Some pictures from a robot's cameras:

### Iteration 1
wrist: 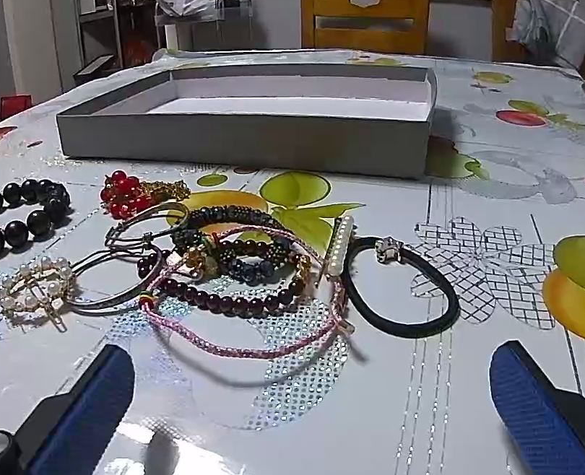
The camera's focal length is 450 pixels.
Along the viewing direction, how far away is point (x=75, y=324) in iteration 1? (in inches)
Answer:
6.4
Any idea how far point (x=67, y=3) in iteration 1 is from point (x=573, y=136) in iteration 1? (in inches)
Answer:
111.5

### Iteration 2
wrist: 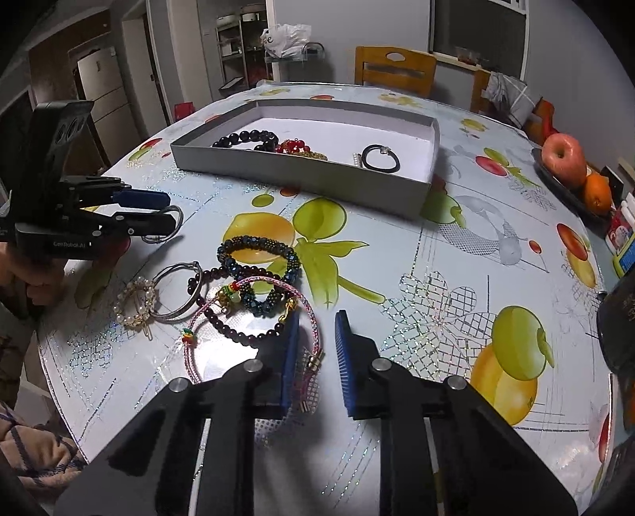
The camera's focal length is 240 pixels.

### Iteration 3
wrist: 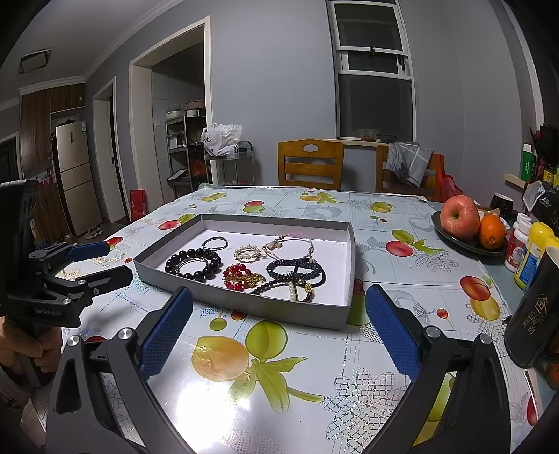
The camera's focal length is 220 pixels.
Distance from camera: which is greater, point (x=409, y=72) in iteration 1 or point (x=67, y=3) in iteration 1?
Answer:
point (x=67, y=3) in iteration 1
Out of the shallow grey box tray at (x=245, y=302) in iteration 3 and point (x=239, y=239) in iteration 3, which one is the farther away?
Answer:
point (x=239, y=239) in iteration 3
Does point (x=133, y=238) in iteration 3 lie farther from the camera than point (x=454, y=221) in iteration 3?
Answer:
yep
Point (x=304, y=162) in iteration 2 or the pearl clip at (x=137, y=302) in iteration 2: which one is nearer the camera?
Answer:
pearl clip at (x=137, y=302) in iteration 2
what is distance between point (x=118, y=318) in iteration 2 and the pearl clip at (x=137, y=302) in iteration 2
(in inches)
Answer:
0.8
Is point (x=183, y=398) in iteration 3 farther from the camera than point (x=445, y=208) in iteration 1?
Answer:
nope
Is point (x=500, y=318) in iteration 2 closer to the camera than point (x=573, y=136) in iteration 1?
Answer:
yep
